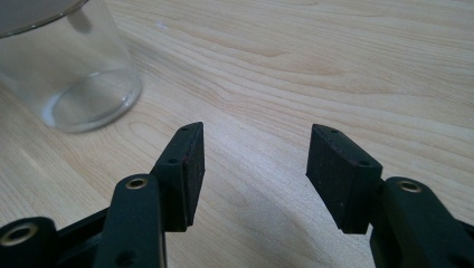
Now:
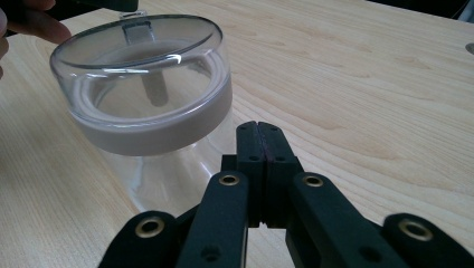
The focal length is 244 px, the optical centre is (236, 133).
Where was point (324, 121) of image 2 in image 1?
[268, 49]
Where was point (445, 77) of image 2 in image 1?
out of view
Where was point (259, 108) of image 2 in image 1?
[201, 48]
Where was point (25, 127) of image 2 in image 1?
out of view
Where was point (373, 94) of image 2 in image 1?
[320, 18]
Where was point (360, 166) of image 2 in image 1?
[302, 85]
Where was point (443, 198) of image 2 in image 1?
[383, 101]
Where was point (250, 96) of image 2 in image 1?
[192, 38]
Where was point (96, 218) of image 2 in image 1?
[25, 171]
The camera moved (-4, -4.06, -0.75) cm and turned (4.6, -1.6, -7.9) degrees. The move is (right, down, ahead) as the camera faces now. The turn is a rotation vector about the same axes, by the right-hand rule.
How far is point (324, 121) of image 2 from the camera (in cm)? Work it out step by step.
Match in image 1: (268, 49)
Lens distortion: small
Without the rotation = (268, 49) rotated by (-4.6, 1.6, 7.9) degrees = (284, 75)
Disparity in y = 75 − 121 = -46 px
Pixels from centre = 75 − 133 = -58 px
Depth = (focal length × move down − pixels from centre × move ahead) / disparity = (244 × (-4.06) − (-58) × (-0.75)) / (-46) = (-990.64 − 43.5) / (-46) = -1034.14 / (-46) = 22.5 cm
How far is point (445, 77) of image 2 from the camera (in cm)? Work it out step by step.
Match in image 1: out of view, so can't triangulate
Depth ≈ 27.0 cm
